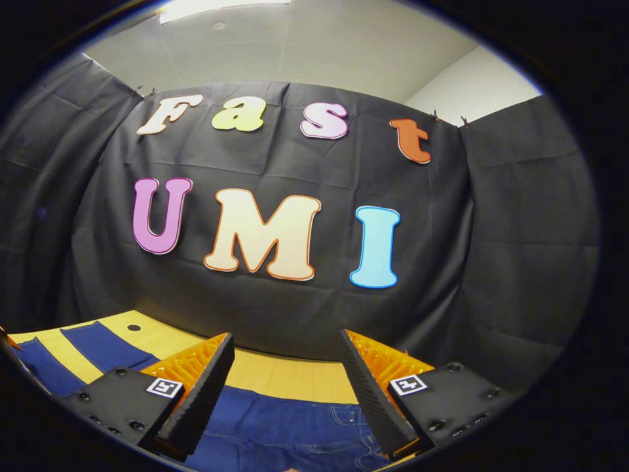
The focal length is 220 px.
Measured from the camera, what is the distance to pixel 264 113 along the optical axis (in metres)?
0.667

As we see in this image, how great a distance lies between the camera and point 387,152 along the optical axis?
0.707m

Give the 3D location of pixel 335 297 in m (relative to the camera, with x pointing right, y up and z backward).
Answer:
(0.068, -0.212, -0.610)

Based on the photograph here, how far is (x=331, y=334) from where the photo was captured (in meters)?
0.603

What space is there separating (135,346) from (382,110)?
135.5 cm

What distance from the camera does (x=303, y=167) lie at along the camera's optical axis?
65.6 cm

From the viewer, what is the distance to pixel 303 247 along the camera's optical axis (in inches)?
24.28

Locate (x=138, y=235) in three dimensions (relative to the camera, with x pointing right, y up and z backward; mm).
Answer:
(-625, 6, -558)

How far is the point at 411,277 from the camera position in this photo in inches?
25.67

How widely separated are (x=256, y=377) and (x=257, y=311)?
0.770ft

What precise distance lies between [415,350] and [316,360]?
0.395 meters

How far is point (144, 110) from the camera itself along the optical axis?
573mm

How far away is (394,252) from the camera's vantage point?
2.155 ft

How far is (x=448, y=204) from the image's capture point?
70.5cm

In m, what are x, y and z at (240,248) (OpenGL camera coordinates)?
(-0.218, -0.043, -0.595)

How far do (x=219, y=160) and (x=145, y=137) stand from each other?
0.435 metres

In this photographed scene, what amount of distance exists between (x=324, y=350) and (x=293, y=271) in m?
0.327

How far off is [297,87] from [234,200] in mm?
656
